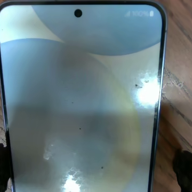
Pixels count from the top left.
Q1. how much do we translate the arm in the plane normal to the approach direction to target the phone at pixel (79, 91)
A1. 0.7 cm to the left; 3.8 cm up

